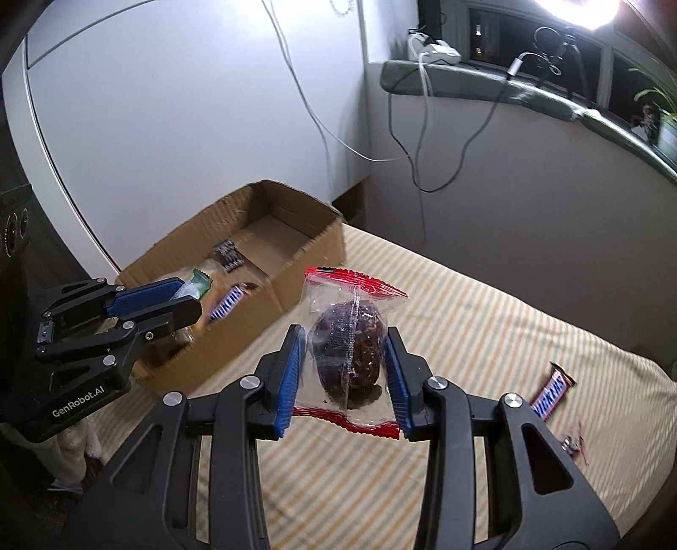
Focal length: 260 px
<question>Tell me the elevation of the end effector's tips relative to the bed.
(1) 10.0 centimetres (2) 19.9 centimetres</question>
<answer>1</answer>
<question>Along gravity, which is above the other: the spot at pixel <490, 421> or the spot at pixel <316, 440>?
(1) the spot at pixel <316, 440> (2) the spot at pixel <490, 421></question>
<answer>2</answer>
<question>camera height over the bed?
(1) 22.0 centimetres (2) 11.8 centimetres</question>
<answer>1</answer>
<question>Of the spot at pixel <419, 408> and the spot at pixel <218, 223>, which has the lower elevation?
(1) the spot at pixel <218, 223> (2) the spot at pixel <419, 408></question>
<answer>1</answer>
